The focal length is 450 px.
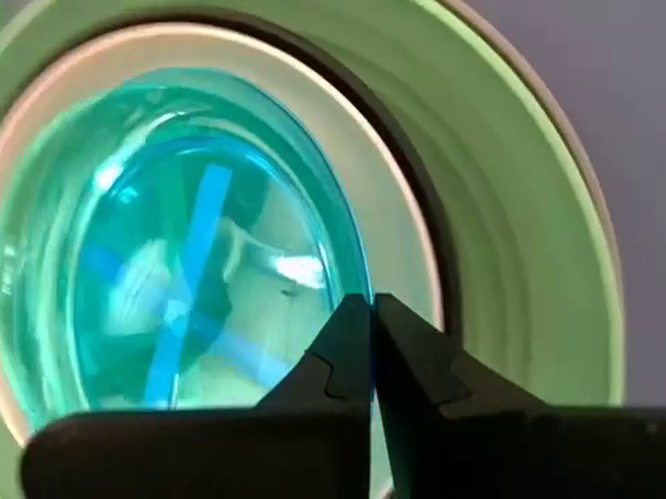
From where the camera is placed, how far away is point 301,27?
0.142m

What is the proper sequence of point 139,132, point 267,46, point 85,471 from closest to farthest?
point 85,471 < point 267,46 < point 139,132

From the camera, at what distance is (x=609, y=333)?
0.435 feet

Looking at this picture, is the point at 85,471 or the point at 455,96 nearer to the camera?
the point at 85,471

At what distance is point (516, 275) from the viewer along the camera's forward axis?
0.467 feet

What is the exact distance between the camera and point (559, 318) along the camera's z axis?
13.9cm

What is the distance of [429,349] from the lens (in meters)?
0.075

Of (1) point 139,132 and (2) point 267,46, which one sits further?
(1) point 139,132

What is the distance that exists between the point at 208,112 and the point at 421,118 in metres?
0.072

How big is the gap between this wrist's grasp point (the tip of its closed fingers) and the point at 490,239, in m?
0.059

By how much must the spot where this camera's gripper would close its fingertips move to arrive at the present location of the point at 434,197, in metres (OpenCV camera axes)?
(0.024, -0.035, 0.031)

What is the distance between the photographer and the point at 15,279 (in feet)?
0.596

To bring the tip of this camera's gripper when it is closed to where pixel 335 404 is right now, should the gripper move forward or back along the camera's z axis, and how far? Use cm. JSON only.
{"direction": "back", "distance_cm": 5.2}

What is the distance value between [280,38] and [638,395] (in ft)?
0.563

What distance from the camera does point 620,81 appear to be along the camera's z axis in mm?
151

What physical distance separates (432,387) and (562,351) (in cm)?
9.5

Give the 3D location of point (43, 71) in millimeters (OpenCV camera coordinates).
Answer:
(-109, -67, 163)

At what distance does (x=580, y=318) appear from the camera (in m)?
0.136

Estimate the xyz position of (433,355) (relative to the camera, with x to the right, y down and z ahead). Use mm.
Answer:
(16, 17, 73)

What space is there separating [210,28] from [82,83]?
2.12 inches

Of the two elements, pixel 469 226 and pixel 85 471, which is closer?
pixel 85 471

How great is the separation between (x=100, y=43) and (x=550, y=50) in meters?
0.157

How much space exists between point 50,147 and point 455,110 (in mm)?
150

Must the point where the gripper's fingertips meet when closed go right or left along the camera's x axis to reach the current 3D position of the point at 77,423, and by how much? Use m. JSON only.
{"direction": "left", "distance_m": 0.028}

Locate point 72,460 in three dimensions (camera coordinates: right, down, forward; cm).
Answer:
(-2.0, 1.6, 3.4)

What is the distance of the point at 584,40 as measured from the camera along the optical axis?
0.153 m

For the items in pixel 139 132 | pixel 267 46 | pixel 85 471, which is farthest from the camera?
pixel 139 132
